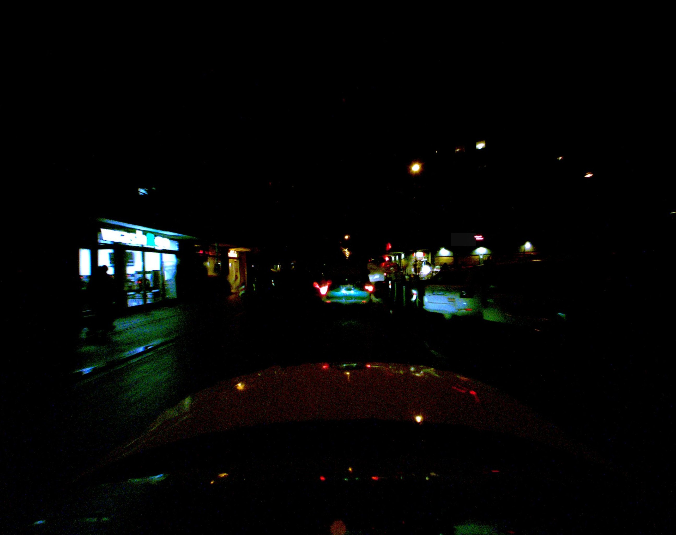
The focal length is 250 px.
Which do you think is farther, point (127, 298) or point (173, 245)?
point (173, 245)

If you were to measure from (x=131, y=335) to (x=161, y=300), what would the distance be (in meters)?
5.29

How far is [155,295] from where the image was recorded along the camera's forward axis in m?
10.5

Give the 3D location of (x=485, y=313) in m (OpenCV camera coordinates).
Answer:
(2.39, 0.79, 4.25)

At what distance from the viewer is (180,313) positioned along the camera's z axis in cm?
921

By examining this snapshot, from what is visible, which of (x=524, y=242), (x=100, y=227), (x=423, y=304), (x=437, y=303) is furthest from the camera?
(x=524, y=242)

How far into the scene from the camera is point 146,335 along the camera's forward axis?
19.8 feet

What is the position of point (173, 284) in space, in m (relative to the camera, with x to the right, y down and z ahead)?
(-7.96, 0.85, 11.87)

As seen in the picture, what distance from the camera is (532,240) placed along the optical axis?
2782 centimetres

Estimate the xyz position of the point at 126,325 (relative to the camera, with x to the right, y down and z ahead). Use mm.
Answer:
(-5979, 1624, 7001)

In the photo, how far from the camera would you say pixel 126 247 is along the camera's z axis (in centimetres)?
903

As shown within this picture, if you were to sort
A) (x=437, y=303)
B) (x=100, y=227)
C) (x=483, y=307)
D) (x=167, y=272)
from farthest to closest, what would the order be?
(x=167, y=272), (x=100, y=227), (x=437, y=303), (x=483, y=307)

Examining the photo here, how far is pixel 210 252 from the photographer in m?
14.7

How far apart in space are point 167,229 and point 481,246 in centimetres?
3246

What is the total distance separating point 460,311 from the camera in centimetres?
612

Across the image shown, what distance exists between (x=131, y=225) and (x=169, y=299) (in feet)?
13.8

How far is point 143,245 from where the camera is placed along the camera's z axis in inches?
380

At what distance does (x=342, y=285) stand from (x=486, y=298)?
204 inches

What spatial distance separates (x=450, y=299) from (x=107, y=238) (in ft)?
33.6

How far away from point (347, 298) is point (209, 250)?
32.5 ft

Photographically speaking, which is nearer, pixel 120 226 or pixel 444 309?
pixel 444 309

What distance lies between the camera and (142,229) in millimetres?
9167
